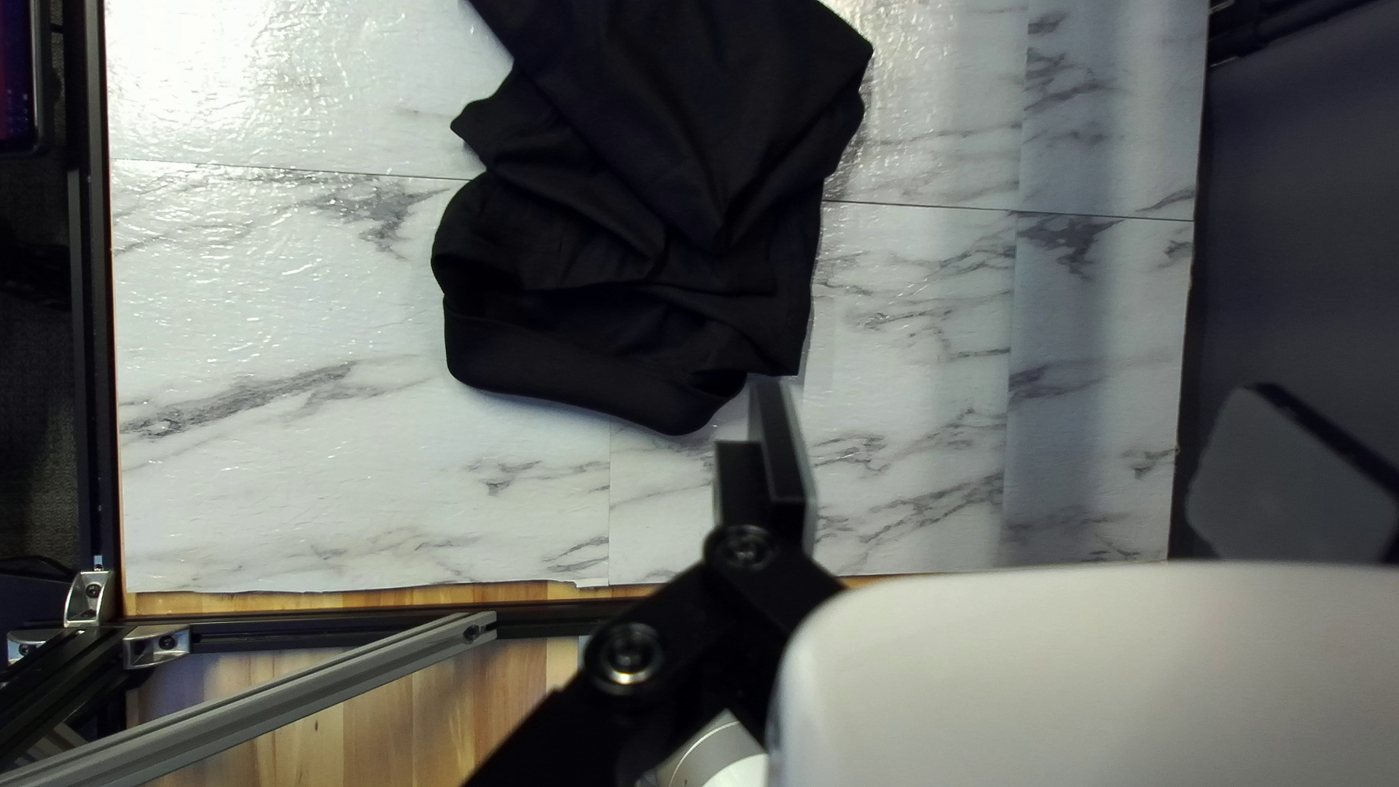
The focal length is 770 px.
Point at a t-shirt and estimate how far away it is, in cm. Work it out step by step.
Position in the image: (656, 190)
Endpoints: (480, 174), (820, 230)
Apparent span = sqrt((820 - 480)^2 + (230 - 174)^2) = 345 px
Real span ≈ 23.2 cm
Distance = focal length * real span / apparent span = 770 * 23.2 / 345 = 51.8 cm
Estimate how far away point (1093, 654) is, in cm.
6.9
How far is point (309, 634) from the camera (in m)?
0.498
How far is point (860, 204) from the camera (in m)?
0.560
